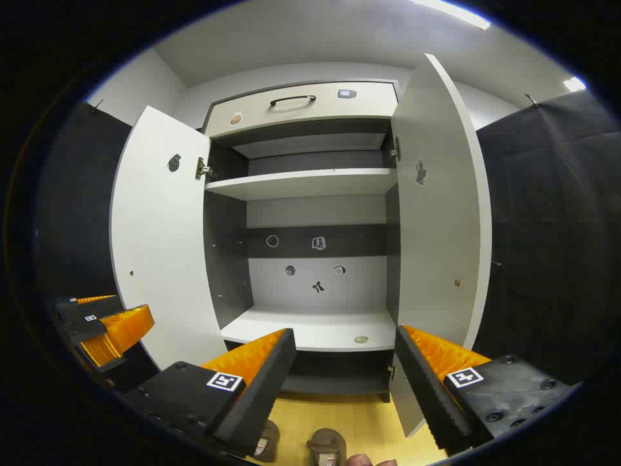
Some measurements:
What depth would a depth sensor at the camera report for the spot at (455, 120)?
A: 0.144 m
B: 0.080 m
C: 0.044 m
A
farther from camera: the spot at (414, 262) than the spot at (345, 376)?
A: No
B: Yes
A
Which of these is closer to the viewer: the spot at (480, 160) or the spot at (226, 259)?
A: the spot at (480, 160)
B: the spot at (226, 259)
A
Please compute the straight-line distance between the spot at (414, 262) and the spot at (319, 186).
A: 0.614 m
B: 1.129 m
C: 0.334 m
C
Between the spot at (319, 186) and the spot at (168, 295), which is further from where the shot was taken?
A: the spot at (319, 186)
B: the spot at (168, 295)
A
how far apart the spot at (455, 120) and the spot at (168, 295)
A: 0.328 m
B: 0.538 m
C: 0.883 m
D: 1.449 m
B
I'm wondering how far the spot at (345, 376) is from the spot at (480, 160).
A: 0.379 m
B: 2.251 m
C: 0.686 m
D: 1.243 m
C
